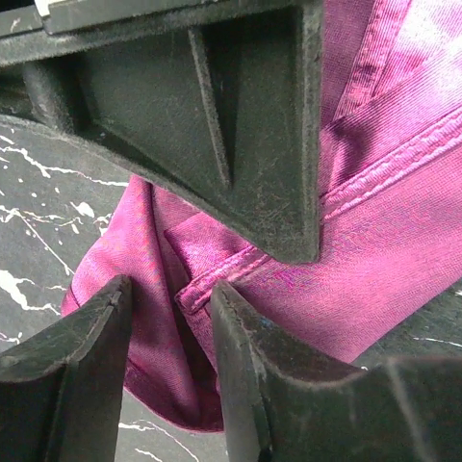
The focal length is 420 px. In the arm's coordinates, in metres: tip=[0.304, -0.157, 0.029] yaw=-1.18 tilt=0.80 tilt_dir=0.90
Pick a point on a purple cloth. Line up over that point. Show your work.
Purple cloth: at (454, 101)
Going straight down, the gripper lands at: (169, 284)
Offset right in the picture ≈ 0.080 m
Offset up in the picture ≈ 0.061 m
Picture right, in the arm's axes = (cos(yaw), sin(yaw)) = (cos(-1.18), sin(-1.18)) = (0.381, -0.925)
Picture up, in the arm's axes = (-sin(yaw), cos(yaw)) = (0.925, 0.381)
Move = offset right × picture right + offset up × picture up = 0.080 × (0.381, -0.925) + 0.061 × (0.925, 0.381) = (0.087, -0.051) m
Goal = tip + move = (0.304, -0.157) + (0.087, -0.051) = (0.391, -0.208) m
Distance to move = √(0.087² + (-0.051)²) = 0.101 m
Already lined up (within 0.02 m)? 0.101 ≥ 0.02, so no
